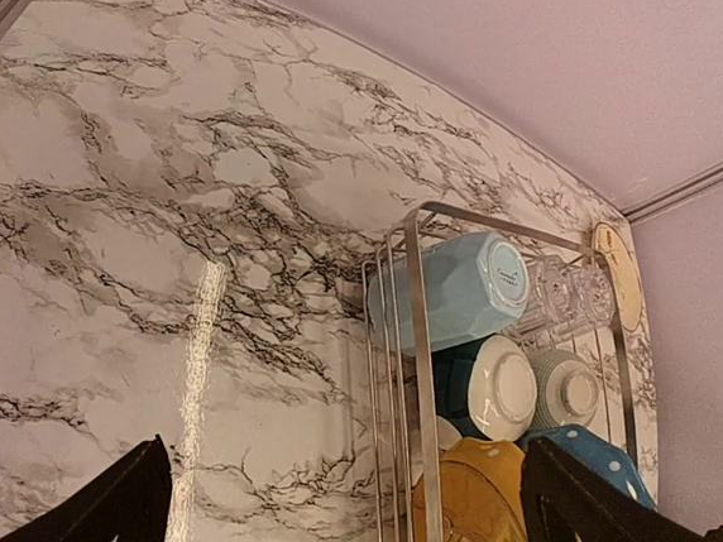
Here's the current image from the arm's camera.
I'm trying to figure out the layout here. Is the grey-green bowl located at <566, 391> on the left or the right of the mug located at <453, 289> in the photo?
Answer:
right
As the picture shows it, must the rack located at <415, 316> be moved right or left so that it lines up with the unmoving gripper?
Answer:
left
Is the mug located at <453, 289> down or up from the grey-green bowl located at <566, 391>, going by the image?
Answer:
up
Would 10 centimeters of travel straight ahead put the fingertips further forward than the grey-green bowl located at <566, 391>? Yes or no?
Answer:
no
